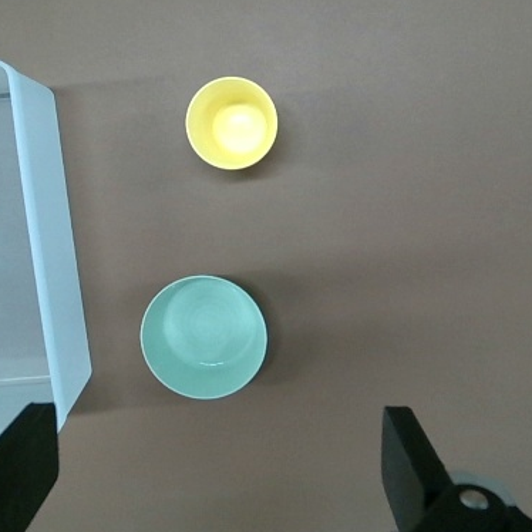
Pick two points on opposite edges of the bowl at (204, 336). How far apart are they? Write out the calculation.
Actual size: about 11.7 cm
Edges: (204, 276), (204, 399)
Size in pixels = 399 - 276 = 123 px
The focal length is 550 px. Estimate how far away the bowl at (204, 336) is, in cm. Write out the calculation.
Depth = focal length * actual size / size in pixels = 550 * 11.7 / 123 = 52.3 cm
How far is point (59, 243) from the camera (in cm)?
51.4
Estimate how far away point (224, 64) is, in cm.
53.4
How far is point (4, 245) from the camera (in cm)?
56.2
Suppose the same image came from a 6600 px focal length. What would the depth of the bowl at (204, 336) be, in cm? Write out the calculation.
Depth = focal length * actual size / size in pixels = 6600 * 11.7 / 123 = 627.8 cm
